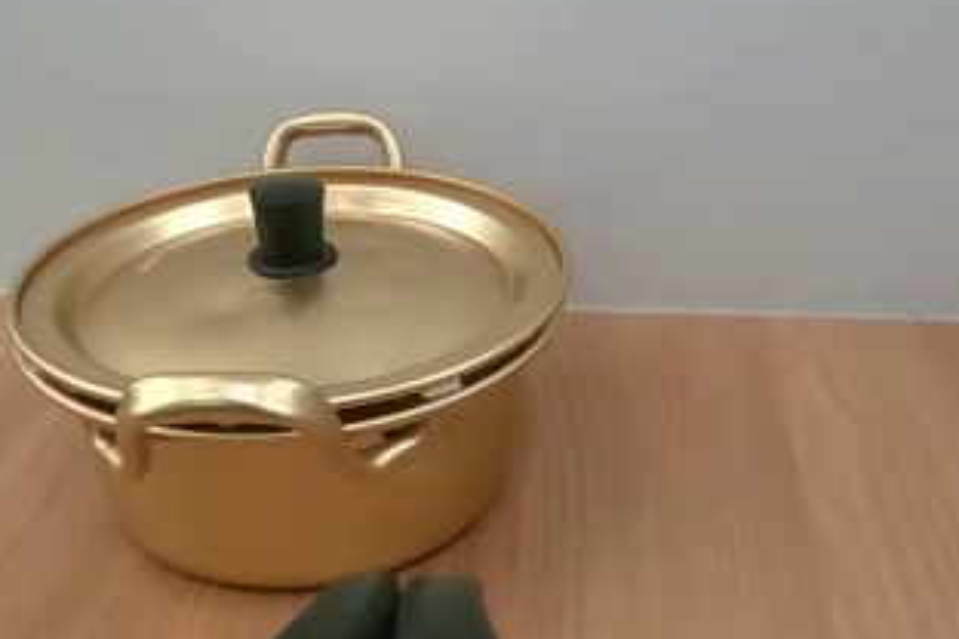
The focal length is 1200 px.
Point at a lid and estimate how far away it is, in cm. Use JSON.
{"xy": [367, 281], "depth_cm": 36.5}
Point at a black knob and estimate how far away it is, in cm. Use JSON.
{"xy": [290, 250], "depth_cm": 36.3}
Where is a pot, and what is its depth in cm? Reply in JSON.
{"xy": [284, 354], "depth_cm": 32.2}
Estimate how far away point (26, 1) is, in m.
0.459
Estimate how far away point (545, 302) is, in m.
0.349
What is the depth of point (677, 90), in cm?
46.1
